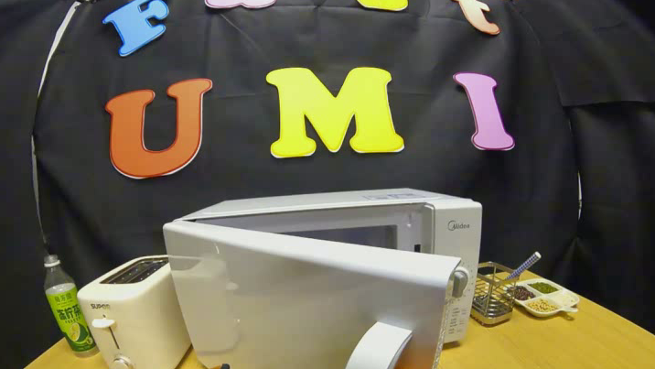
Measured from the camera, point (399, 272) is twelve centimetres away.
Measured from the camera, point (202, 282) is twenty-three centimetres away.
Measured from the camera, point (190, 55) is sixty-eight centimetres away.
Measured from the camera, point (104, 341) is twenty-four centimetres away.
